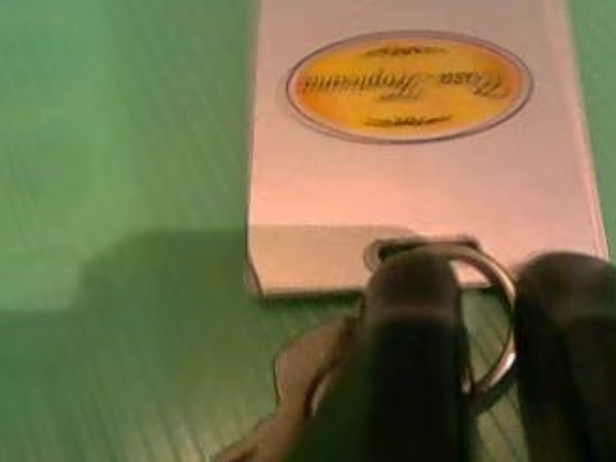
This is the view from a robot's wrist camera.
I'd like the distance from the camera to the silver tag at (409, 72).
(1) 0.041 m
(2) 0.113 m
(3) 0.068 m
2
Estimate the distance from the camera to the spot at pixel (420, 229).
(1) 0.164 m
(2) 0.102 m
2
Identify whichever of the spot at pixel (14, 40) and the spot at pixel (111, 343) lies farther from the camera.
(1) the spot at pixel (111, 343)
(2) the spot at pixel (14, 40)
2
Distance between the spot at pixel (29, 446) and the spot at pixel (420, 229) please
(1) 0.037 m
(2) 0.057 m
2
